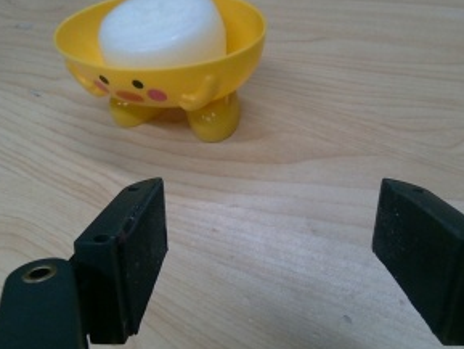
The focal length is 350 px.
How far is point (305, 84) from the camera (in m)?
0.224
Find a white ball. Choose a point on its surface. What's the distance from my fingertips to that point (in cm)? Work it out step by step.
Where the fingertips would meet: pixel (269, 210), depth ≈ 11.2 cm
White ball: pixel (162, 32), depth ≈ 16.7 cm
Ahead = object depth − fingertip depth = 16.7 − 11.2 = 5.5 cm
Right of the fingertips ≈ -4.7 cm
Down from the fingertips ≈ -8.2 cm
Total distance = √(ahead² + right² + down²) = √(5.5² + (-4.7)² + (-8.2)²) = 10.9 cm
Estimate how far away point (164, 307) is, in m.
0.154
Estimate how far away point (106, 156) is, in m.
0.215
